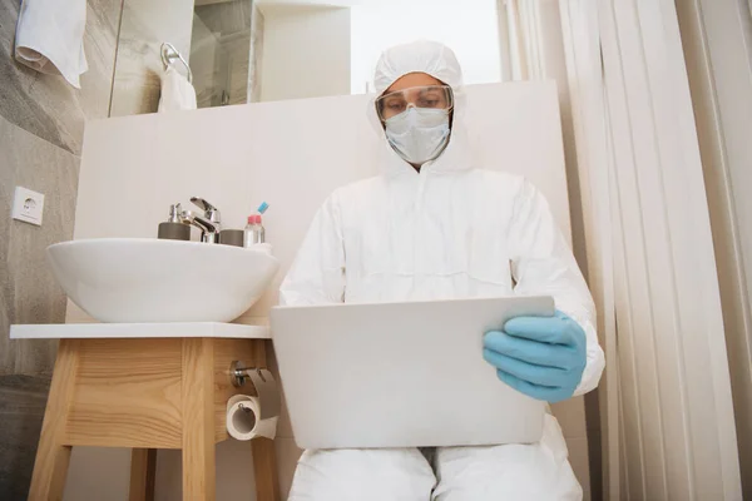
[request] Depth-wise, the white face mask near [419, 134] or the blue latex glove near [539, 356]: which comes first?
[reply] The blue latex glove
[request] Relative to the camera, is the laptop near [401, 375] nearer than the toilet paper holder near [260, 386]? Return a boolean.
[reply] True
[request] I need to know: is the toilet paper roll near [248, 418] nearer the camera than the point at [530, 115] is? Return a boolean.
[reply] True
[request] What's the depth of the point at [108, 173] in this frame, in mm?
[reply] 1293 mm
